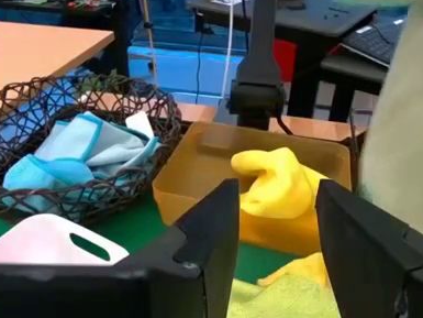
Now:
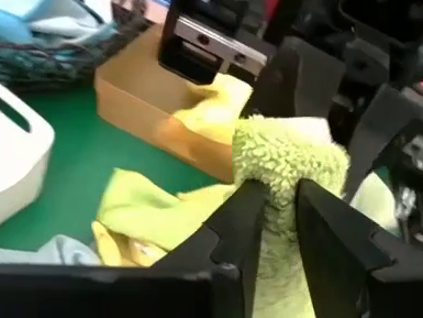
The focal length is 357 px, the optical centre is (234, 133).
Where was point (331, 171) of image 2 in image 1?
moved
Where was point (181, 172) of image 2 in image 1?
[255, 257]
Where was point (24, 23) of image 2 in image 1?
[83, 163]
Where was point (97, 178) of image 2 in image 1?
hidden
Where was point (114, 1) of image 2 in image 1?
[151, 115]
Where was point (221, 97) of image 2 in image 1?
[270, 174]
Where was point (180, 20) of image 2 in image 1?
moved
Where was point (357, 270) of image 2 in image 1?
on the gripper
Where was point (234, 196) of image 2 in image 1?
on the gripper
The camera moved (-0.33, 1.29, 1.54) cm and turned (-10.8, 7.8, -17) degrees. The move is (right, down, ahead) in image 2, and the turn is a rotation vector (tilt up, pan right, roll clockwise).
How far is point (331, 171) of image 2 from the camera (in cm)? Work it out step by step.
Match in image 1: it moved, so can't triangulate
Estimated depth ≈ 11.3 cm
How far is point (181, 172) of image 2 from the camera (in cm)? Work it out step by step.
Match in image 1: (255, 257)
Lens distortion: small
With the camera's turn undone = (255, 257) rotated by (10.8, -7.8, 17) degrees = (181, 181)
Disparity in y = 181 - 172 = 9 px, too small to triangulate
Estimated depth ≈ 44.5 cm
